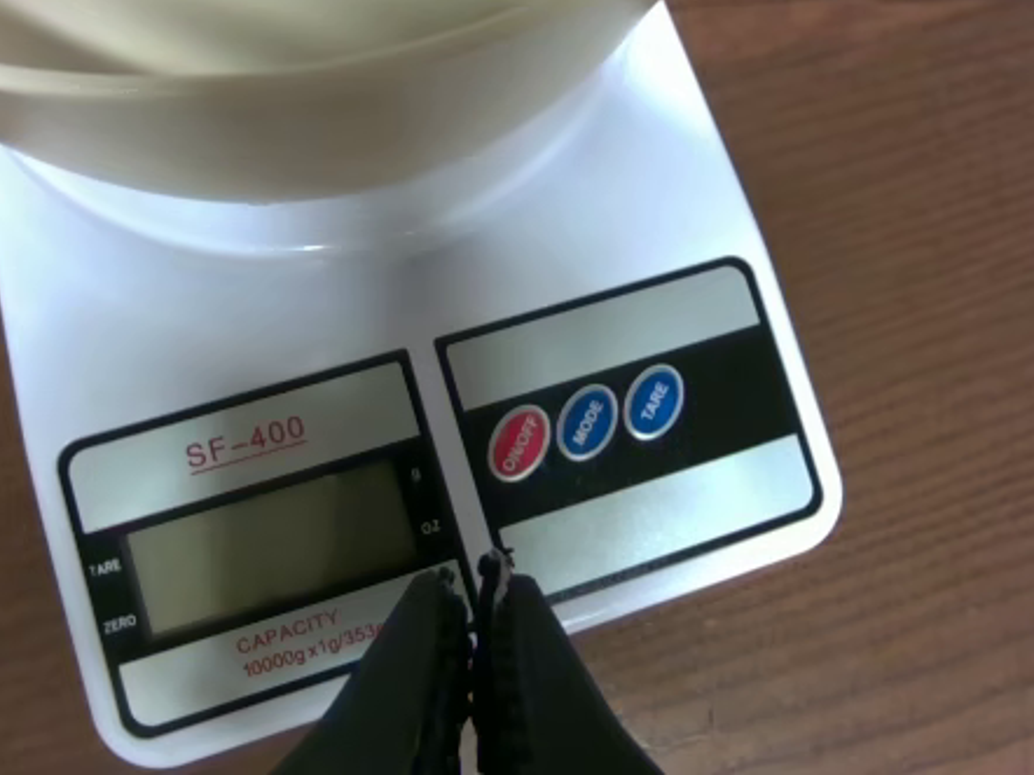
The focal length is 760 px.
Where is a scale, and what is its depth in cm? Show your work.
Location: (443, 366)
Edge pixels: (30, 463), (775, 277)
Size in the image = sqrt((775 - 30)^2 + (463 - 277)^2) = 768 px
True size: about 14.9 cm
Distance from the camera = focal length * true size / size in the image = 760 * 14.9 / 768 = 14.7 cm
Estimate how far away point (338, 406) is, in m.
0.145
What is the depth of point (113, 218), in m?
0.146
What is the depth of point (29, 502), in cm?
15.3
